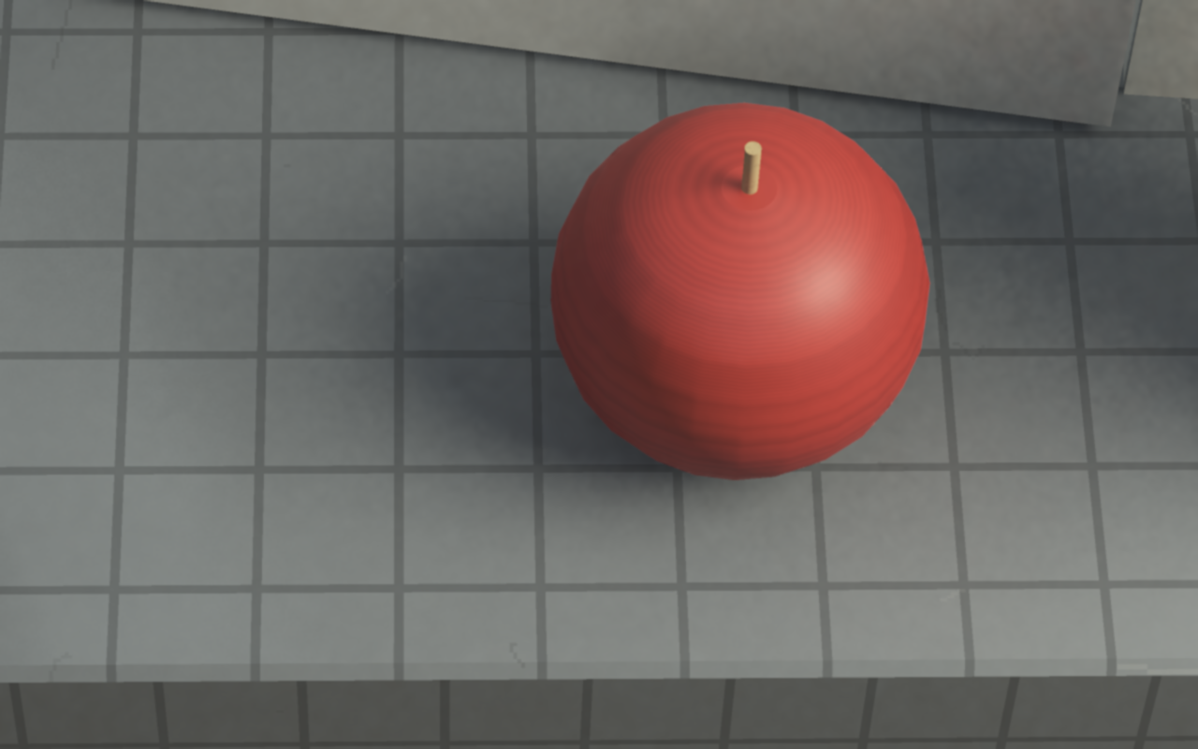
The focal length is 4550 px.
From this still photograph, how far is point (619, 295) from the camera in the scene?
2.301 ft

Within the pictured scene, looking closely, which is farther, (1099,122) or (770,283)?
(1099,122)

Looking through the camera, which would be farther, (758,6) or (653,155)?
(758,6)

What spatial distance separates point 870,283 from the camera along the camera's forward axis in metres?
0.70

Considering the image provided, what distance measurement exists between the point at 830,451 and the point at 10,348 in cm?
13.8

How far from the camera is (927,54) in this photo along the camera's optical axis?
0.77 metres

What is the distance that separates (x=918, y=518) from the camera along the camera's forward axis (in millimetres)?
734

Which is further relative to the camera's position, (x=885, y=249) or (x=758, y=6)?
(x=758, y=6)

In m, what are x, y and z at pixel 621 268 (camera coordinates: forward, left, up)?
(0.701, -0.004, 0.016)

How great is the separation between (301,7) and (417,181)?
1.51 inches

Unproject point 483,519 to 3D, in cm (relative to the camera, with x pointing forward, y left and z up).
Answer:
(73.1, 1.9, -2.3)

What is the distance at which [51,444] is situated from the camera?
737 mm

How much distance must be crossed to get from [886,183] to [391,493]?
9.5 cm

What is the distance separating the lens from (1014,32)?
2.489 ft

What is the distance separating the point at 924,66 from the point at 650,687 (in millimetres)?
122

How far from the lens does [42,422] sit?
2.425 ft

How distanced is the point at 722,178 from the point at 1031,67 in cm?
8.6

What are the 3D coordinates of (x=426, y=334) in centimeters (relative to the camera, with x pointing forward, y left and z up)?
(75.1, 2.9, 0.7)

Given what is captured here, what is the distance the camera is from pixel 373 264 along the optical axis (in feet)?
2.49

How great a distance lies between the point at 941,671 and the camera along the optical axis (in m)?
0.72

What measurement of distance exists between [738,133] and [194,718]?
127mm
